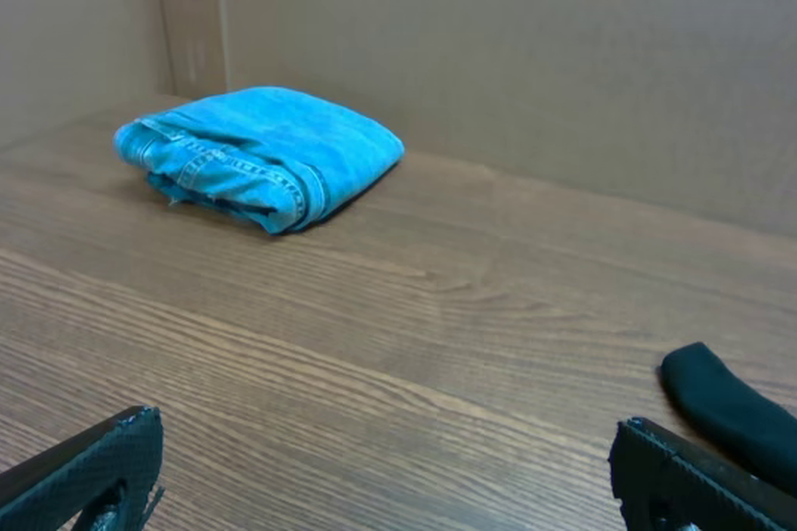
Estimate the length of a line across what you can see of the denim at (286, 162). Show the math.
Real size ~ 21.3 cm
Edges: (146, 115), (364, 189)
Size in the image = sqrt((364 - 146)**2 + (189 - 115)**2) = 230 px
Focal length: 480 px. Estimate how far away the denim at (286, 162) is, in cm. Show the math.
Distance = focal length * real size / size in the image = 480 * 21.3 / 230 = 44.5 cm
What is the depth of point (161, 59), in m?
0.685
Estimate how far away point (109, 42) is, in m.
0.600
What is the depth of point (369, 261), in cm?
41.5
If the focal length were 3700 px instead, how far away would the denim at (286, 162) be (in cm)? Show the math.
Distance = focal length * real size / size in the image = 3700 * 21.3 / 230 = 342.7 cm
